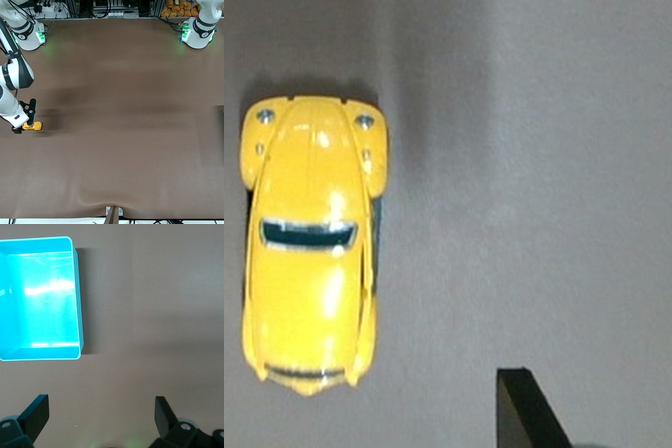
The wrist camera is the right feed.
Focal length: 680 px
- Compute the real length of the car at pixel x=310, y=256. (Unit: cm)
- 9.7cm.
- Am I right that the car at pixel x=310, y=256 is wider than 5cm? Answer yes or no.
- No.
